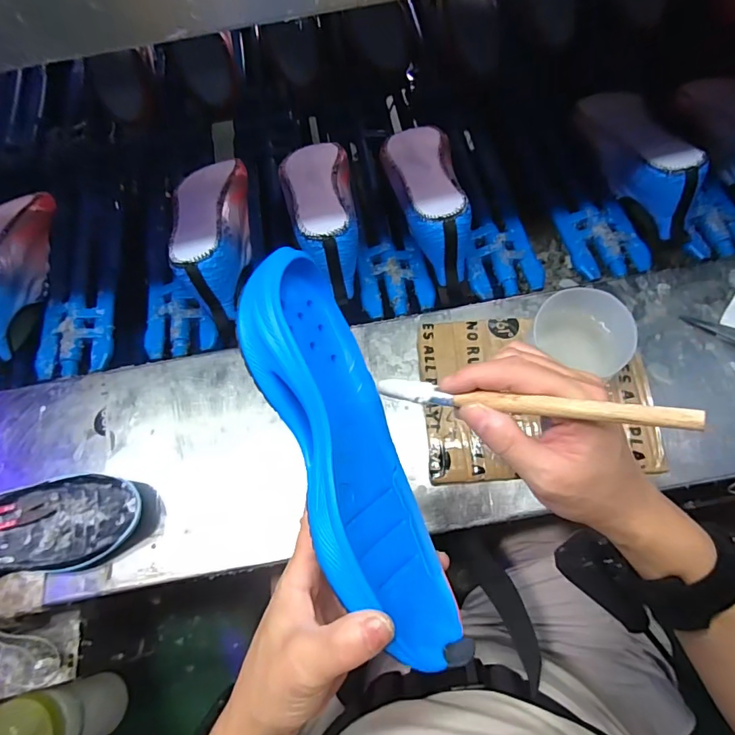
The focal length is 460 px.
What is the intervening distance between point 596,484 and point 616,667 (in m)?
0.349

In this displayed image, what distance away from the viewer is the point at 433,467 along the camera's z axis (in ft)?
1.508

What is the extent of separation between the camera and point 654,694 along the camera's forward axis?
45.0 centimetres

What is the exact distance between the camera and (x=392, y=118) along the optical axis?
0.713m

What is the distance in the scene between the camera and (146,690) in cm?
105.1

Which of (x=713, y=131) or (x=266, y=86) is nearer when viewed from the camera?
(x=713, y=131)

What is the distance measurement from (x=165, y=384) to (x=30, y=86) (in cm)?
71.5

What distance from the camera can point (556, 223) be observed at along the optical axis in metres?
0.638

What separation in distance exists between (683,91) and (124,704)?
1115mm

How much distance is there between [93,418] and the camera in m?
0.516

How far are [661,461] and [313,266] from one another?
386 mm

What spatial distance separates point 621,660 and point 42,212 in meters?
0.894

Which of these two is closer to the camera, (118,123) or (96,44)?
(96,44)

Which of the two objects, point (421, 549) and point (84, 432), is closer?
point (421, 549)

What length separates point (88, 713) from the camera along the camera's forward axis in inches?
19.39

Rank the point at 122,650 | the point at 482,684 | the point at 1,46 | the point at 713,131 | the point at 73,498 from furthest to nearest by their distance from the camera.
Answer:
1. the point at 713,131
2. the point at 122,650
3. the point at 73,498
4. the point at 482,684
5. the point at 1,46

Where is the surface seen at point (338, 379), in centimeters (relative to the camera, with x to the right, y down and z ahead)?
(-2.1, 0.9, 33.1)

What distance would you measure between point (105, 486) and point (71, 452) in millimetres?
69

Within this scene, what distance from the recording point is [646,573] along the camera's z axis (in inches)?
11.13

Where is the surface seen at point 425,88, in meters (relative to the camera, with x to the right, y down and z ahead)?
(0.094, -0.452, 0.741)

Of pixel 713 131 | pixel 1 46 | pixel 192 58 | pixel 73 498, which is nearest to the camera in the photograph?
pixel 1 46

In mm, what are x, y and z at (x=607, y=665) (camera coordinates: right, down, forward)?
(248, 308, 472)

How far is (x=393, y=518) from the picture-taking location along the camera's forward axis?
32.8 cm
